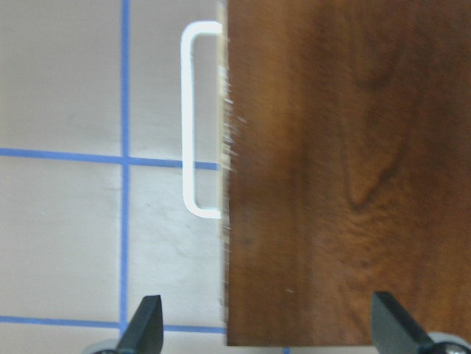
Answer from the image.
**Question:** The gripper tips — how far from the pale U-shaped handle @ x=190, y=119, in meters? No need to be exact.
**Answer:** The gap is 0.33m.

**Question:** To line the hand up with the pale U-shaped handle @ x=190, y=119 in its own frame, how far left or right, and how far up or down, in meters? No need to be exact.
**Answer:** The gripper should go 0.08m left and 0.10m up.

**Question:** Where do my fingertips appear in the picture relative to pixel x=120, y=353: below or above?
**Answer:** In the picture, the fingertips are above pixel x=120, y=353.

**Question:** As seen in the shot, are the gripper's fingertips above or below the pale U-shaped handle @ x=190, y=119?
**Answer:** In the shot, the gripper's fingertips are below the pale U-shaped handle @ x=190, y=119.

